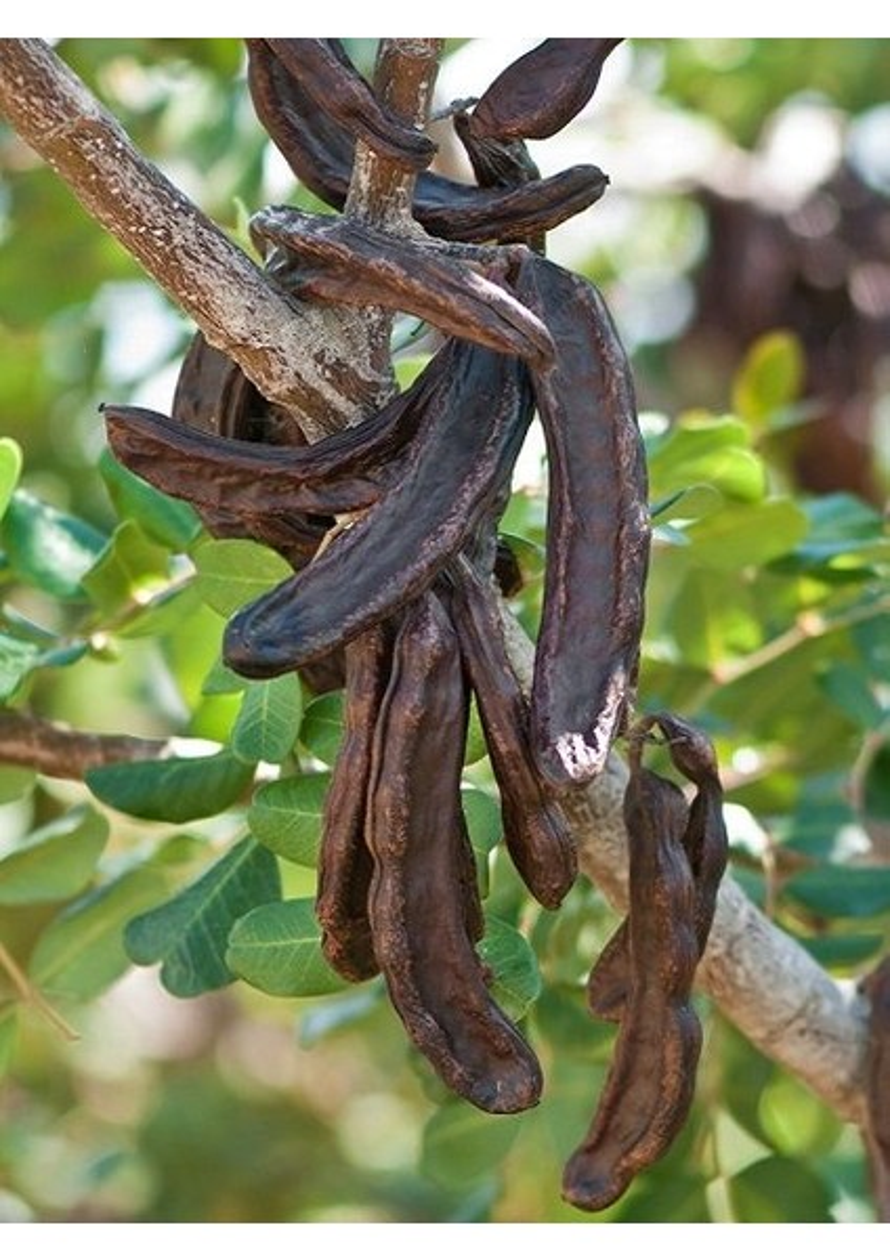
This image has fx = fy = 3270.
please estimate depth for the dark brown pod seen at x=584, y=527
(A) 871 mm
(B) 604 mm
A

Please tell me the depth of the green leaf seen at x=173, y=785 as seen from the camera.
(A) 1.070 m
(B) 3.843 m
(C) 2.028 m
A

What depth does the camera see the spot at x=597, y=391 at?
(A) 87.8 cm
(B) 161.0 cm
A

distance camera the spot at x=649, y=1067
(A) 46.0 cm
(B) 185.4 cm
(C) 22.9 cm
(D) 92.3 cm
D

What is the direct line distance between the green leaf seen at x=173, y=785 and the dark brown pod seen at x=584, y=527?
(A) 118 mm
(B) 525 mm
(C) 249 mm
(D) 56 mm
C

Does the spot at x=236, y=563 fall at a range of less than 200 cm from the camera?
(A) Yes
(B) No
A

